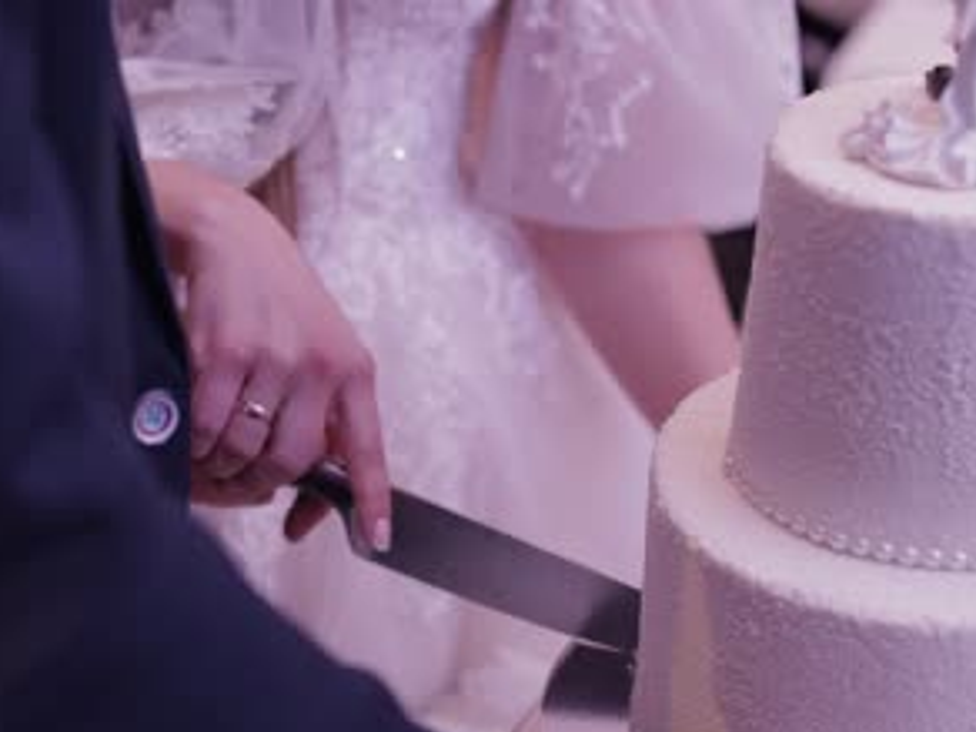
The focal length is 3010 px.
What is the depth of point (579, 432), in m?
1.88
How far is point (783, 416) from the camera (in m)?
1.24
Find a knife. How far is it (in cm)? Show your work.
Pixel: (489, 566)
Edge pixels: (299, 486), (636, 630)
Apparent size = sqrt((636 - 299)^2 + (630 - 486)^2) = 366 px
Actual size ≈ 17.0 cm
Depth = focal length * actual size / apparent size = 3010 * 17.0 / 366 = 139.8 cm
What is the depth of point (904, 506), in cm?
122.5
